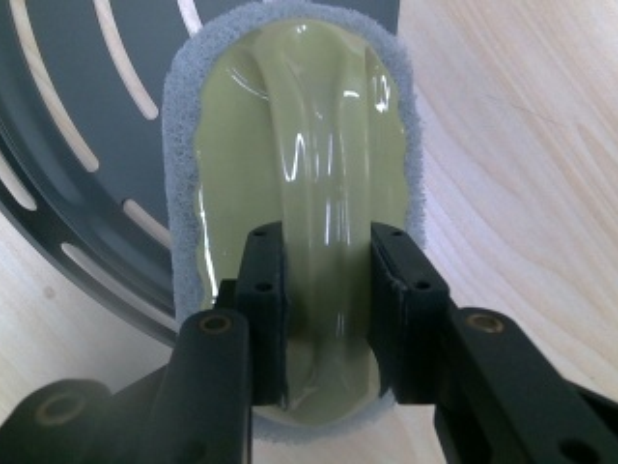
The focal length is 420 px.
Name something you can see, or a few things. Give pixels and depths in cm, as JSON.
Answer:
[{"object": "slotted tray", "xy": [62, 145], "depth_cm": 20.6}]

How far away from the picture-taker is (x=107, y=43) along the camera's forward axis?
203mm

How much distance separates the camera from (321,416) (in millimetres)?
102

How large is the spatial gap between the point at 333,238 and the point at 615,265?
0.711 feet

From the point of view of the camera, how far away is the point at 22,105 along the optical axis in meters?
0.202

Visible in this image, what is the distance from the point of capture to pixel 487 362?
2.48 inches

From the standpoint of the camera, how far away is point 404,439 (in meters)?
0.240

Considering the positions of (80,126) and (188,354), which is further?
(80,126)

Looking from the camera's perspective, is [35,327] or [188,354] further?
[35,327]

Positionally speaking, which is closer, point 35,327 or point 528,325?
point 35,327

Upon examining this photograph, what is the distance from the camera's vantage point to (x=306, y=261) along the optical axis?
9.4 centimetres

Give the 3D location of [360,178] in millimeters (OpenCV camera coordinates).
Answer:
(12, -12, 97)

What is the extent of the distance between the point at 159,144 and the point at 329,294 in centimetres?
15.3

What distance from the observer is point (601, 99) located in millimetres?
226

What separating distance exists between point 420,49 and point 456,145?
5.3cm

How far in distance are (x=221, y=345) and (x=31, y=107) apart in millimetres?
203

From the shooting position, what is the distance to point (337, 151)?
9.5 cm

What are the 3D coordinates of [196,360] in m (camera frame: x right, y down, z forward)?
(-0.017, 0.019, 0.062)
